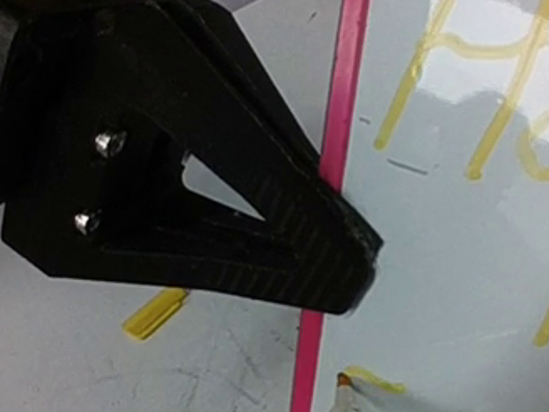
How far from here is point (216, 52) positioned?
0.133 meters

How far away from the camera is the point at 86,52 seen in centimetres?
11.1

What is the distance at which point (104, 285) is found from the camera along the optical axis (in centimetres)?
36.4

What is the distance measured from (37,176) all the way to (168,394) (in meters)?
0.201

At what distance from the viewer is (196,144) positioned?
0.118 m

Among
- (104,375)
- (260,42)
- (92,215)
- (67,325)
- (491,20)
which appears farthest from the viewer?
(260,42)

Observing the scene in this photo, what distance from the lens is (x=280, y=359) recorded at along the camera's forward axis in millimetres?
296

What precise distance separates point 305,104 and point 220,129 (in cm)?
34.3

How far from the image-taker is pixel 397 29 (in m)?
0.113

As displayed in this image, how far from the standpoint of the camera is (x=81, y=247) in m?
0.133

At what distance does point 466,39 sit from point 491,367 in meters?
0.069

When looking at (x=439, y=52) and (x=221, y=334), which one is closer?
(x=439, y=52)

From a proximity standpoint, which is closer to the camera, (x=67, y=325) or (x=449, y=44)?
(x=449, y=44)

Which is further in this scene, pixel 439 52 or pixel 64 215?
pixel 64 215

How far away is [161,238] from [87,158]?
28 mm

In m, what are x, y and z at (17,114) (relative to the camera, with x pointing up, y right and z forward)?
(0.020, -0.054, 0.114)

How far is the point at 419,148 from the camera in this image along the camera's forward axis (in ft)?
0.379

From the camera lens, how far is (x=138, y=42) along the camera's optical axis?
0.113 metres

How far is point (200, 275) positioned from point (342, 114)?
4.9 centimetres

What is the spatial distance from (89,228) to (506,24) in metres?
0.100

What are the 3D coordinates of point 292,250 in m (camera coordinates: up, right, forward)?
(-0.010, 0.004, 0.134)

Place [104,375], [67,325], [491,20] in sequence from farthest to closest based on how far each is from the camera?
[67,325]
[104,375]
[491,20]

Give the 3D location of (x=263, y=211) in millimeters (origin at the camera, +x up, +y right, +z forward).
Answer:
(-1, -2, 122)
